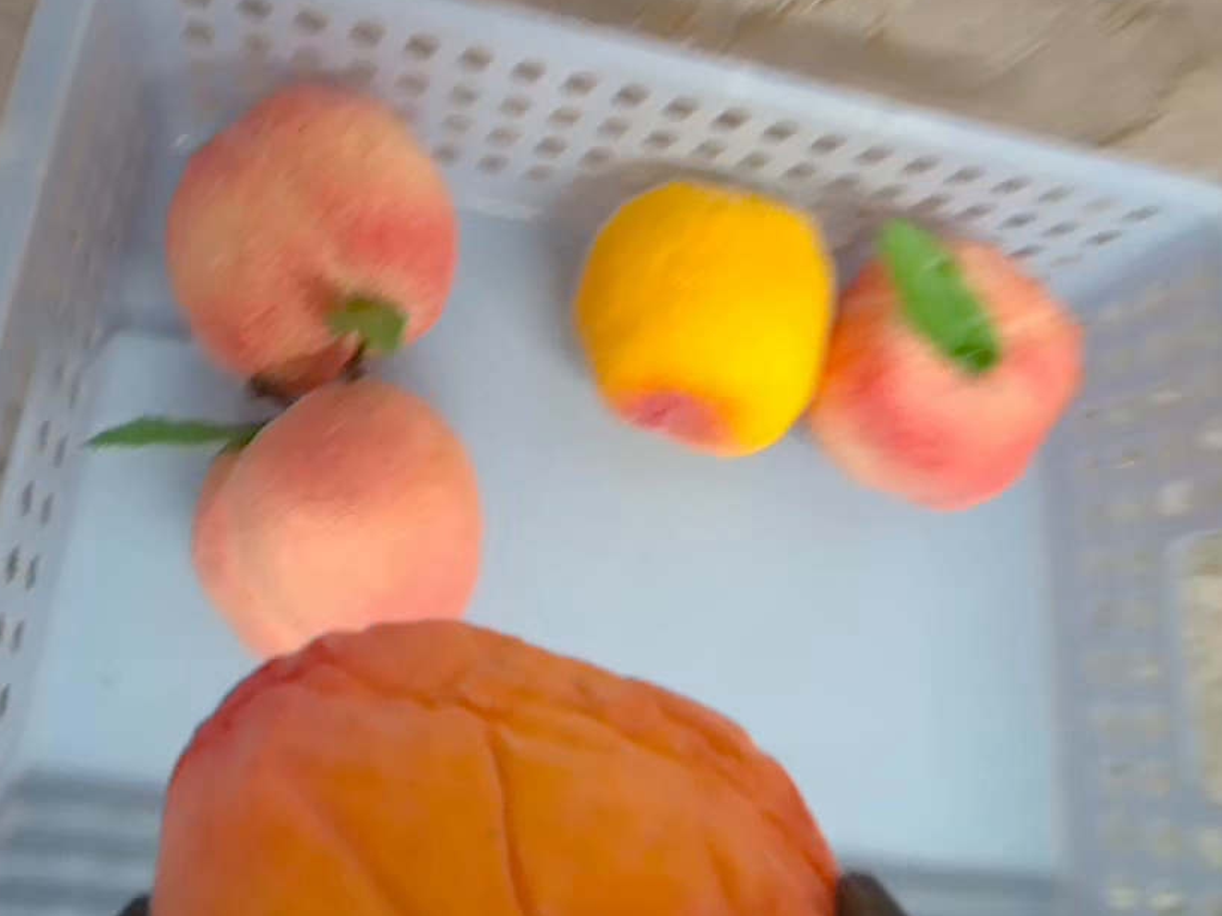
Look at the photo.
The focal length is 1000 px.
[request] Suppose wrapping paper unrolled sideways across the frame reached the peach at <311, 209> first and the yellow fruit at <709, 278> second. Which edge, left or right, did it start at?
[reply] left
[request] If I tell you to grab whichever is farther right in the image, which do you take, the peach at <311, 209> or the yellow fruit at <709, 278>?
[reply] the yellow fruit
